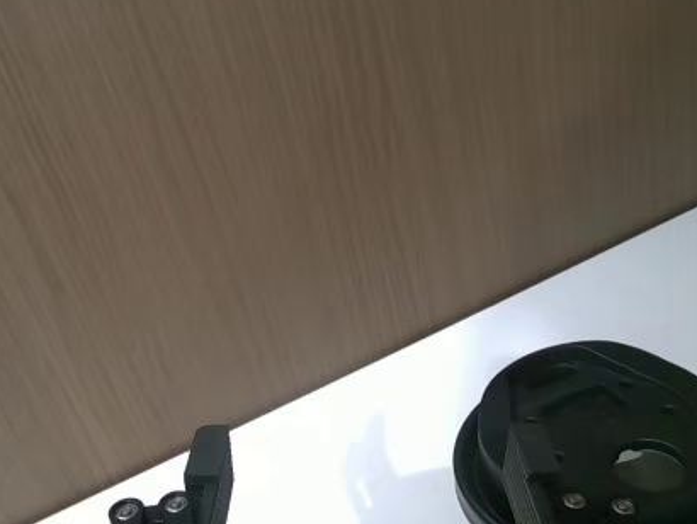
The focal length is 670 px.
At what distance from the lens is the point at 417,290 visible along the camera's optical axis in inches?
17.53

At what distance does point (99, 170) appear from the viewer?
33.6 centimetres

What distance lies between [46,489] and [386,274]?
23.9 cm

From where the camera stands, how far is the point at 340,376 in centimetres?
44.0

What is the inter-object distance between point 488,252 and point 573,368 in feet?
0.819

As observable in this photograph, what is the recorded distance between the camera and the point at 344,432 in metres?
0.383

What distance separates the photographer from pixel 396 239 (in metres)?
0.425

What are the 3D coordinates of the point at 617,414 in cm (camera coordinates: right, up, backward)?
(8.0, -4.5, -19.6)

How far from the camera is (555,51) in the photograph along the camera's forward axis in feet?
1.418

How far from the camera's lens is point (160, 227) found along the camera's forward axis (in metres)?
0.358

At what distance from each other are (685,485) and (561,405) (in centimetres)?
4.5

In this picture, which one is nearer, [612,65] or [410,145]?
[410,145]

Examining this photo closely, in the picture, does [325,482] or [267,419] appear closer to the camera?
[325,482]

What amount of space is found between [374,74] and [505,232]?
14.8 centimetres

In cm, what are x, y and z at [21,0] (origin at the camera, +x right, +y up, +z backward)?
(-14.4, 11.5, -30.1)

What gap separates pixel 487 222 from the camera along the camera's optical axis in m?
0.452

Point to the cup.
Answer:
(619, 487)

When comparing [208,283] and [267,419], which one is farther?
[267,419]
